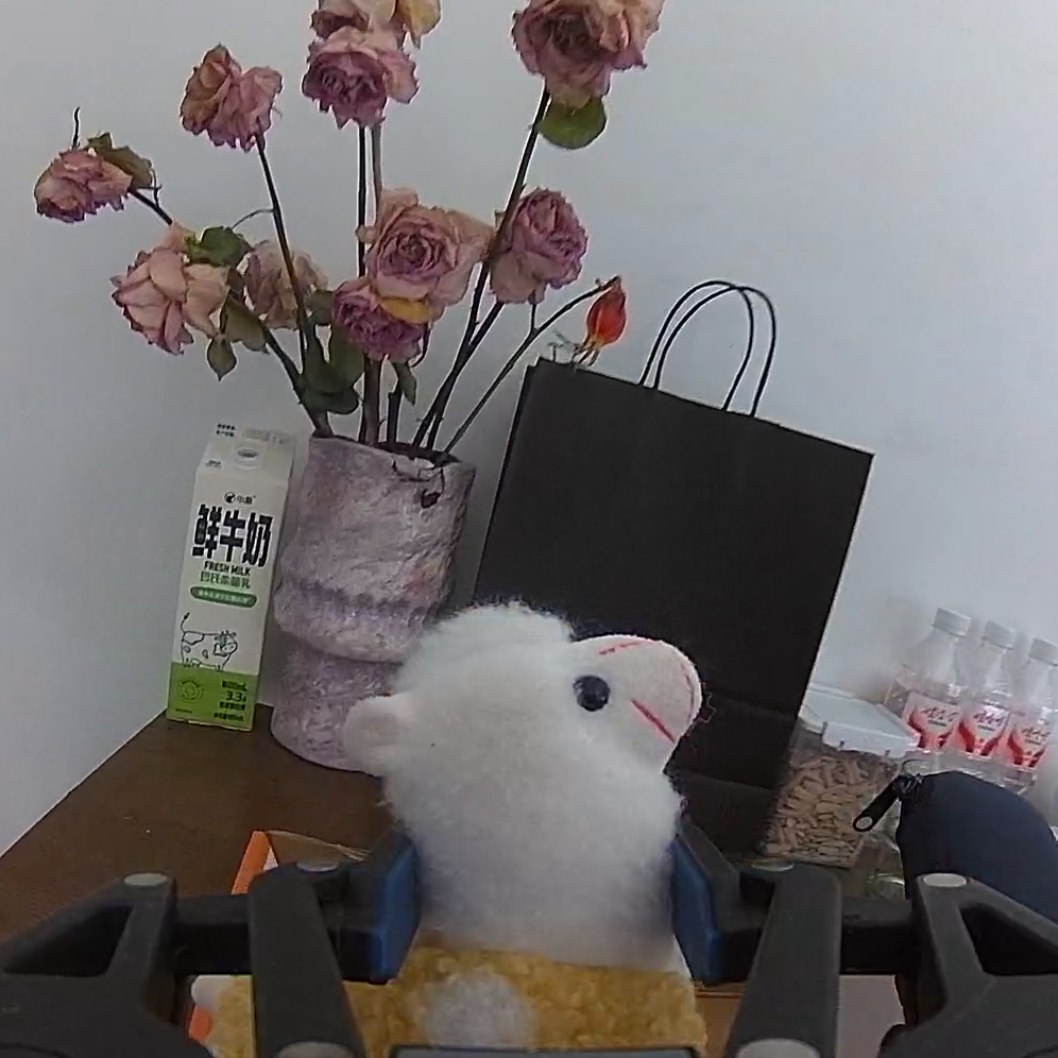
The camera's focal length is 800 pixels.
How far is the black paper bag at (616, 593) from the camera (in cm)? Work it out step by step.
Actual span ~ 24.6 cm
Edge pixels: (483, 556), (817, 649)
Apparent span = sqrt((817 - 483)**2 + (649 - 556)**2) = 347 px
Distance = focal length * actual span / apparent span = 800 * 24.6 / 347 = 56.7 cm
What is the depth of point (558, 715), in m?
0.135
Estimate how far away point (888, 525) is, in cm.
64.5
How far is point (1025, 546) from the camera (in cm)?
65.1
